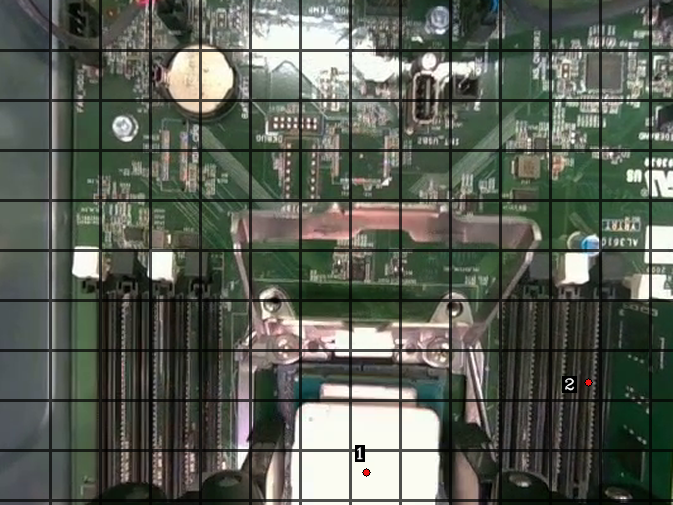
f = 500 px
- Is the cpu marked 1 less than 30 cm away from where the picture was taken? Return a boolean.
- True
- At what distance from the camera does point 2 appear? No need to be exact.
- Approx. 16 cm.
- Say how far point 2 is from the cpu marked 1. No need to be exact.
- Approx. 8 cm.
